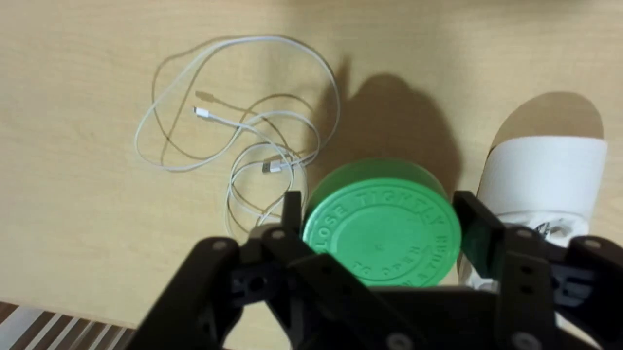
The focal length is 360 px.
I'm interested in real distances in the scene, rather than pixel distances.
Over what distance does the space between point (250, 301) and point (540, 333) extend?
0.263 ft

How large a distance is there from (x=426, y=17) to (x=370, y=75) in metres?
0.076

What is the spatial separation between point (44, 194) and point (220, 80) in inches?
14.01

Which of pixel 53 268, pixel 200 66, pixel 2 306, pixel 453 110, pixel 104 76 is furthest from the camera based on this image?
pixel 2 306

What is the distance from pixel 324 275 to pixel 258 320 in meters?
0.549

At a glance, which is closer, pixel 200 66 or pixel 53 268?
pixel 200 66

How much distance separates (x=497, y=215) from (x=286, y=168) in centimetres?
24.8

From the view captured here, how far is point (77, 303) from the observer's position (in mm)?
647

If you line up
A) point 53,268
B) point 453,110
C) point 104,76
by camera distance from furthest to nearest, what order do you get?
point 53,268 → point 104,76 → point 453,110

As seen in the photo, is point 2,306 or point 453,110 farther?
point 2,306

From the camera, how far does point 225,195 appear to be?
0.488m

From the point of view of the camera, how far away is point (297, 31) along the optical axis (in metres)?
0.380

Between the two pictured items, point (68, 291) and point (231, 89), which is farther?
point (68, 291)

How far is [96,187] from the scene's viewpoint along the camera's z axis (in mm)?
522

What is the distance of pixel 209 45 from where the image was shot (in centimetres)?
40.3

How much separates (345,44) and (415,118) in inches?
4.39

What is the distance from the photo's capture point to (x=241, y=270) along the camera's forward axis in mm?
111

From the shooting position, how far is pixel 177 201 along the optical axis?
0.507 meters

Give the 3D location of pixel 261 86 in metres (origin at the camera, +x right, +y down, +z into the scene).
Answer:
(-0.060, -0.104, 0.413)

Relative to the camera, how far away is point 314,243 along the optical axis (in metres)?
0.155

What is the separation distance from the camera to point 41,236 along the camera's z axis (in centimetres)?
58.7

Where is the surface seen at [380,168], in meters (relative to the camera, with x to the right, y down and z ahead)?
(0.028, -0.003, 0.149)

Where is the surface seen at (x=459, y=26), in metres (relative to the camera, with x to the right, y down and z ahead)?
(0.144, -0.147, 0.352)
